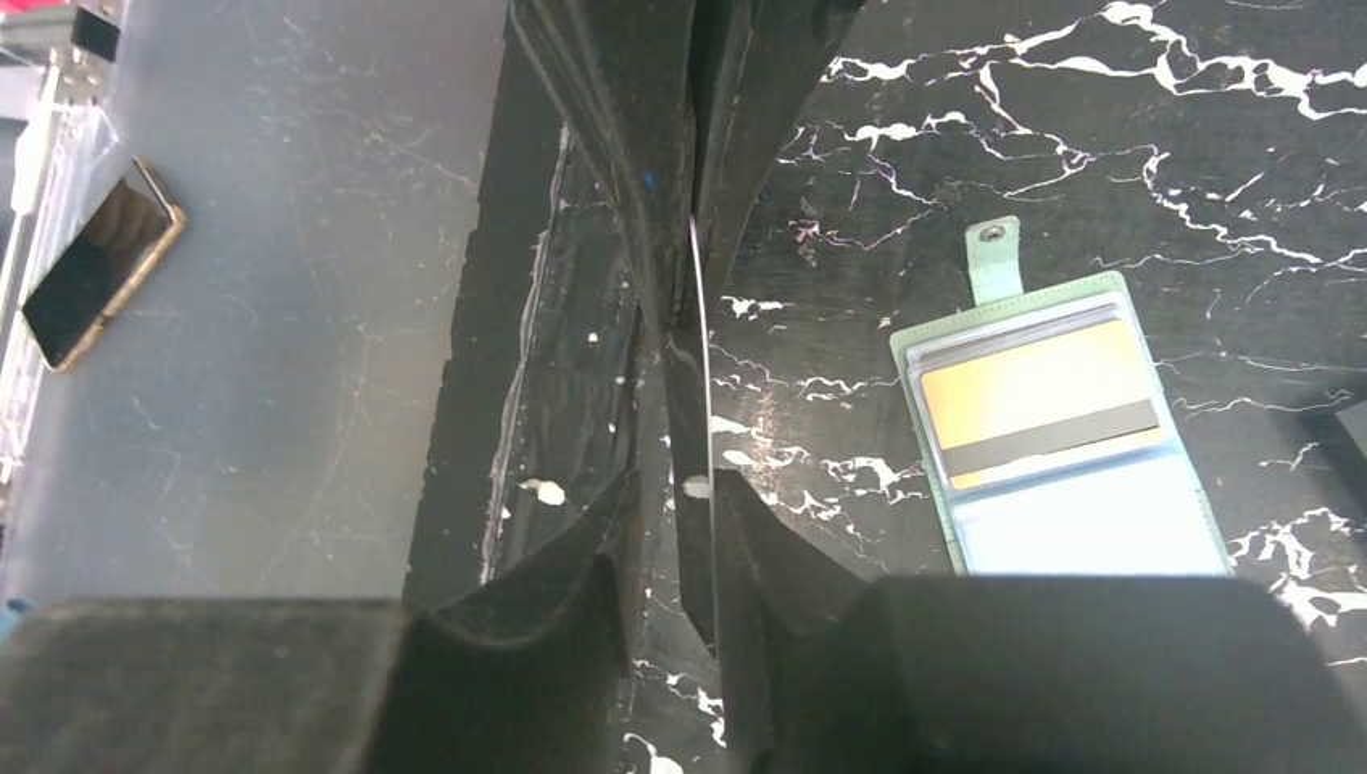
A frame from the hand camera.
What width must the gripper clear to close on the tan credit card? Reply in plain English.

The real width of the tan credit card is roughly 2 inches.

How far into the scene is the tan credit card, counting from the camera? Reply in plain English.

The estimated depth of the tan credit card from the camera is 12 inches.

